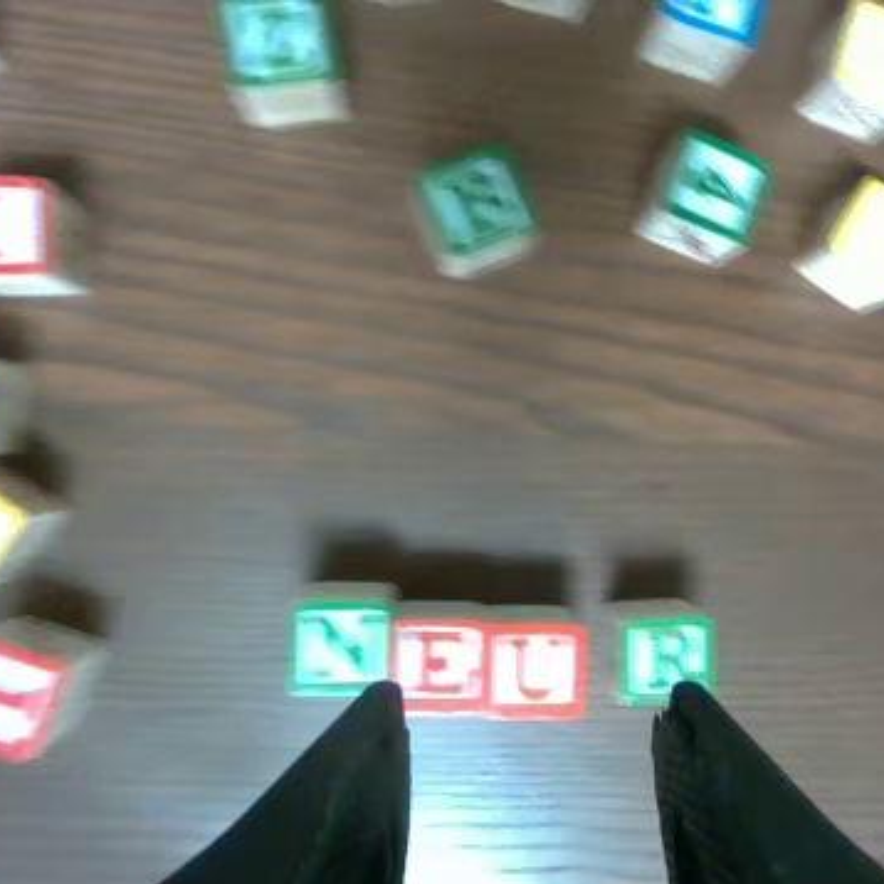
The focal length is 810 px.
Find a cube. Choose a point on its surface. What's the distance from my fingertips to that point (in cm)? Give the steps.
Where the fingertips would meet: pixel (518, 729), depth ≈ 9.5 cm
Cube: pixel (709, 181), depth ≈ 26.3 cm
Forward = object depth - fingertip depth = 26.3 - 9.5 = 16.8 cm
Right of the fingertips ≈ 6.1 cm
Down from the fingertips ≈ -12.0 cm
Total distance = sqrt(forward^2 + right^2 + down^2) = sqrt(16.8^2 + 6.1^2 + (-12.0)^2) = 21.5 cm
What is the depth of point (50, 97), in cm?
26.5
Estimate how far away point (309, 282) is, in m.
0.276
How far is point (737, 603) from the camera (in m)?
0.295
